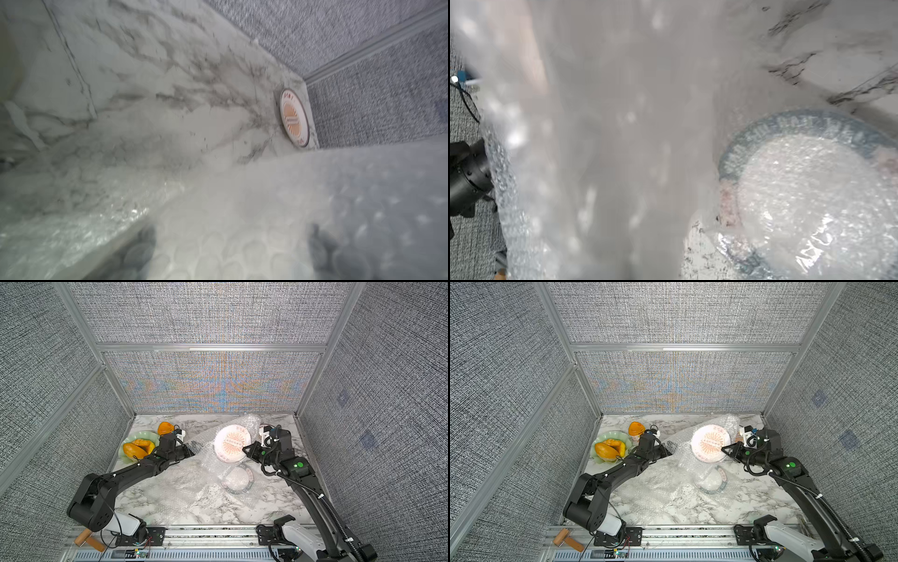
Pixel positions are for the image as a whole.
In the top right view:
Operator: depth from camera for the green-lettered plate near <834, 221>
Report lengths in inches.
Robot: From where the picture was taken, the green-lettered plate near <834, 221> is about 12.2in away.
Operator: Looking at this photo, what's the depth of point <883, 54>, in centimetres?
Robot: From where the picture was taken, point <883, 54> is about 29.3cm away.
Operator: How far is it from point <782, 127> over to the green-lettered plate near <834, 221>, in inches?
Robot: Measured point to point, point <782, 127> and the green-lettered plate near <834, 221> are 3.6in apart.
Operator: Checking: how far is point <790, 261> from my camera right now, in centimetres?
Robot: Along the camera's viewing axis, point <790, 261> is 33.2cm out.
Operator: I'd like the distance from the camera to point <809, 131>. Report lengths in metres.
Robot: The depth of point <809, 131> is 0.324m.
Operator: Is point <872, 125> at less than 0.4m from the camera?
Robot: Yes.
